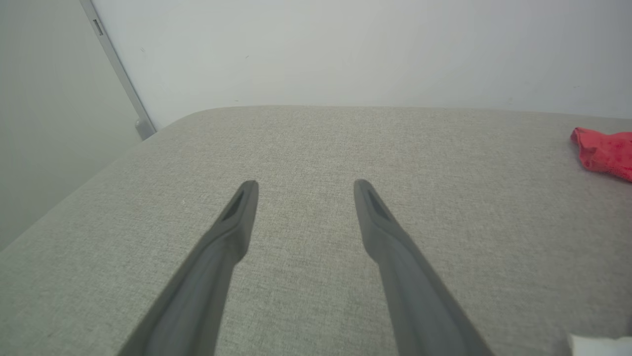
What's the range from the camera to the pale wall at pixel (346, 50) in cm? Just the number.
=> 51.8
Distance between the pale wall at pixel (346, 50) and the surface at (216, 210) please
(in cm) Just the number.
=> 45.2
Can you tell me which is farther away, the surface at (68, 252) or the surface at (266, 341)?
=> surface at (68, 252)
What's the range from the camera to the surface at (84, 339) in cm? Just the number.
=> 14.7
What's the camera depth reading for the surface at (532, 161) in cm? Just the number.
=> 22.4
